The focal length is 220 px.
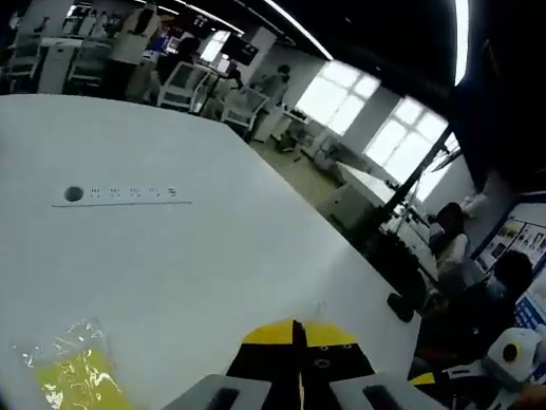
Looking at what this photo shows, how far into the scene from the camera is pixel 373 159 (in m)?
4.424

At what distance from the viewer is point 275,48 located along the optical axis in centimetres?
573.6

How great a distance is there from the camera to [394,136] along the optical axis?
4.149 m

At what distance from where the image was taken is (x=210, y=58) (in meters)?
5.188

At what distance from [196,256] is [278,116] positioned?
13.692ft

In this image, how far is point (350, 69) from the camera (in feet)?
15.164

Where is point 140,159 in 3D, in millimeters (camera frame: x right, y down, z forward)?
(-323, -113, 469)

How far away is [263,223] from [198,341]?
33.4 cm

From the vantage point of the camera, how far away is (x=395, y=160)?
4149 mm

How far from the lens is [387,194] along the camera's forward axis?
241.1cm

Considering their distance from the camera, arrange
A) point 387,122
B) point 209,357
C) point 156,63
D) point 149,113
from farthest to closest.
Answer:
1. point 387,122
2. point 156,63
3. point 149,113
4. point 209,357

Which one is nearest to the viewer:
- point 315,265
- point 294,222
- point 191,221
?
point 191,221

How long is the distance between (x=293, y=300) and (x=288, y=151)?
454.1cm

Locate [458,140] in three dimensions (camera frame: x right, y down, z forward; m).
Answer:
(0.622, -0.236, 0.544)

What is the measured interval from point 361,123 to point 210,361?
5216mm

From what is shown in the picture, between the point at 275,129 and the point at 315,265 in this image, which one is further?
the point at 275,129

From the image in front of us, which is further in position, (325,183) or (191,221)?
(325,183)

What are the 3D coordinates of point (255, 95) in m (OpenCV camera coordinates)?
(-0.271, -1.457, 2.741)

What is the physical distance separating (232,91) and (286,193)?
2.560 metres

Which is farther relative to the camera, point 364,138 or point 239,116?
point 364,138

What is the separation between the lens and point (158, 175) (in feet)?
1.500

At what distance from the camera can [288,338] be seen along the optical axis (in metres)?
0.084

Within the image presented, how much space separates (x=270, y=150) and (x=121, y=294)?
4134mm
